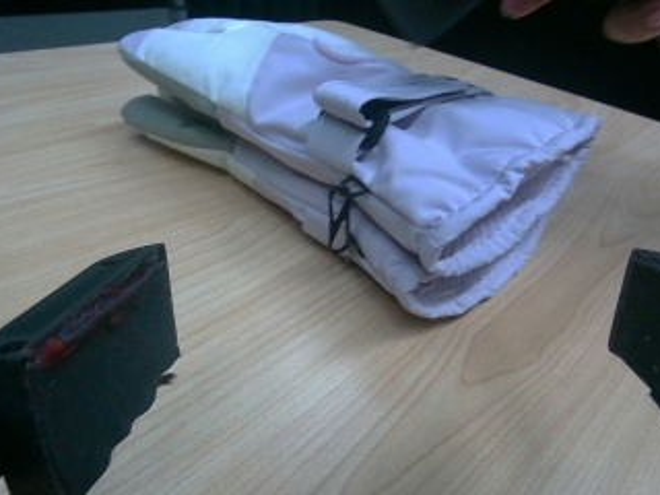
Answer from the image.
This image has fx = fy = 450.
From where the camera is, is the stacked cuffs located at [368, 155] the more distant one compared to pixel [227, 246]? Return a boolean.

False

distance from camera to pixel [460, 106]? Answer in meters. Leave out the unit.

0.171

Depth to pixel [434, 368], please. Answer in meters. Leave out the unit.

0.157

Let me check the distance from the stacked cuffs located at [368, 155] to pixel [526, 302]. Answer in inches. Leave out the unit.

3.7

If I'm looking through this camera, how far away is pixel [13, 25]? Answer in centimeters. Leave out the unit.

135.1

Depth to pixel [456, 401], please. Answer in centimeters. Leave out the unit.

14.7

